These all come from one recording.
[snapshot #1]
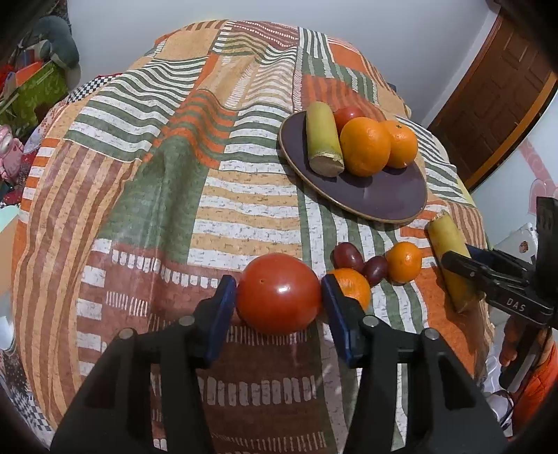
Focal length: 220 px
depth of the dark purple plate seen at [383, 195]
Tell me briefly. The depth is 21.7 cm.
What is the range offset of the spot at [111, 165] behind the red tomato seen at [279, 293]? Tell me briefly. I'd say 6.3 cm.
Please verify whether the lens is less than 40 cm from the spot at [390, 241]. Yes.
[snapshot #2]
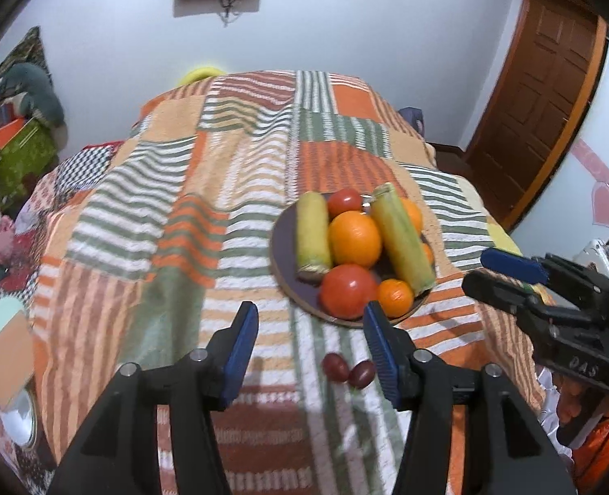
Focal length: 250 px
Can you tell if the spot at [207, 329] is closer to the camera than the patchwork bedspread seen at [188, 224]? Yes.
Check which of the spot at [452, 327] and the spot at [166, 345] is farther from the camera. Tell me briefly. The spot at [452, 327] sits farther back.
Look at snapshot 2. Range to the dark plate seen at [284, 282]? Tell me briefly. Maybe 23.6 cm.
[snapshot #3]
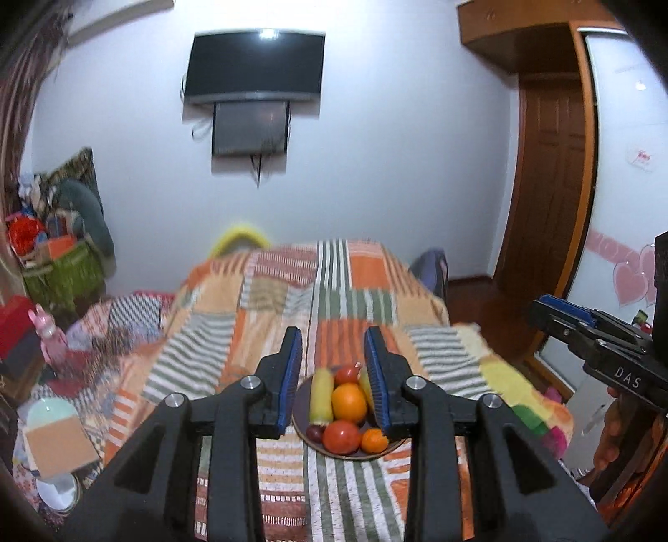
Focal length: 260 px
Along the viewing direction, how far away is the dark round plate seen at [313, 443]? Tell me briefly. About 29.1 cm from the camera.
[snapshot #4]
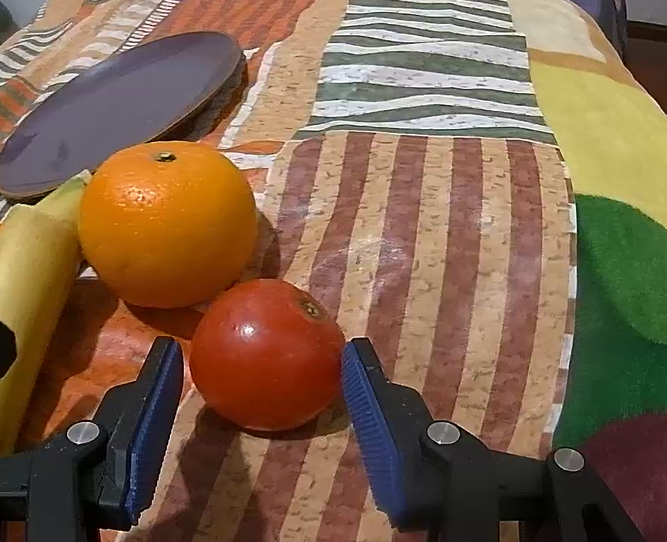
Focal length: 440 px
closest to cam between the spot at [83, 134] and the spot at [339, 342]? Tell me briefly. Looks like the spot at [339, 342].
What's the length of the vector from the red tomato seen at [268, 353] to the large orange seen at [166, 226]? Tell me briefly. roughly 5.2 cm
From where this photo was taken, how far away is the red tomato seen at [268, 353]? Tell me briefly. About 11.3 cm.
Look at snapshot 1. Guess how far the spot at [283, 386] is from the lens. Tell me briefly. Estimated at 10.2 cm.
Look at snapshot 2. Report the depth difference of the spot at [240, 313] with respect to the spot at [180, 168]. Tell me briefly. Approximately -25.3 cm.
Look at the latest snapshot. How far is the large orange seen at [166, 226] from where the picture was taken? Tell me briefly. Estimated at 12.8 cm.
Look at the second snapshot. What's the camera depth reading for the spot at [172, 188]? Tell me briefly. I'd say 33.1 cm.
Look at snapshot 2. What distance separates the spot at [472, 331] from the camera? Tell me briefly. Approximately 22.4 cm.
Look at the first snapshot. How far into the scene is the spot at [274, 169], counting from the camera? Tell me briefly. I'd say 20.4 cm.
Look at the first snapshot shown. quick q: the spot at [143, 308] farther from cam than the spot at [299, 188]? No.
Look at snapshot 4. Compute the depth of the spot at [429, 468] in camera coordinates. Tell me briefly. 7.6 cm from the camera.
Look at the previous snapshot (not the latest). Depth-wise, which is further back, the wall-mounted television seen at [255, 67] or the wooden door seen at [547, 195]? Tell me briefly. The wooden door, I'd say.
